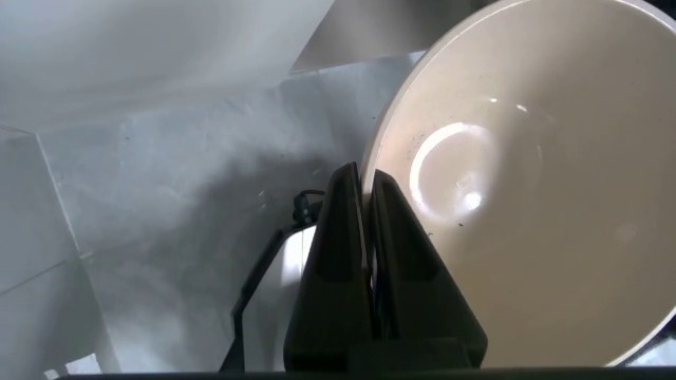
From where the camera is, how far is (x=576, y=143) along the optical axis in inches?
6.09

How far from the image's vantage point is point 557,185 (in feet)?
0.531

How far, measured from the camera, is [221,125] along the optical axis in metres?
0.704

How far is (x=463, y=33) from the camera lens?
0.372 ft

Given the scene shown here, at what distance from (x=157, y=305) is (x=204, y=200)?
23.6 cm

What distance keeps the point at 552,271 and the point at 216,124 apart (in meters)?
0.668

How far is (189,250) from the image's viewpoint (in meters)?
0.706

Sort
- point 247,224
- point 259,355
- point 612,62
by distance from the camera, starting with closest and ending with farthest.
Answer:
point 612,62 < point 259,355 < point 247,224

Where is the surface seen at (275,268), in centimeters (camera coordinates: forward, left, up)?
(52.6, 9.5, -11.5)

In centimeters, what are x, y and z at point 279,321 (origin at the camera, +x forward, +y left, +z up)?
(53.6, 9.1, -20.1)

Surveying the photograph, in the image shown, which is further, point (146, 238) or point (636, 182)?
point (146, 238)

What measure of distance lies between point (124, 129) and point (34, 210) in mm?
201

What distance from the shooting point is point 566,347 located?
143 millimetres

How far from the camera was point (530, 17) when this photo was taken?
0.119m

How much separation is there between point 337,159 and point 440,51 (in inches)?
26.92

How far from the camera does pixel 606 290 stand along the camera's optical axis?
0.148 metres

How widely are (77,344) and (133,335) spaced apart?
13.9 centimetres

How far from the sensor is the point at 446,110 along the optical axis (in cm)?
14.7

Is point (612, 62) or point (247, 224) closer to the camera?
point (612, 62)

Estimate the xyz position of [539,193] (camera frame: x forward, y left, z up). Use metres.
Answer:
(0.164, -0.098, 0.000)

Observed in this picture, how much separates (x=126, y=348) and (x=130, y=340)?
20mm

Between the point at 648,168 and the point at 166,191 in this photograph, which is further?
the point at 166,191

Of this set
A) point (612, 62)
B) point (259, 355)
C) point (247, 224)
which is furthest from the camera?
point (247, 224)
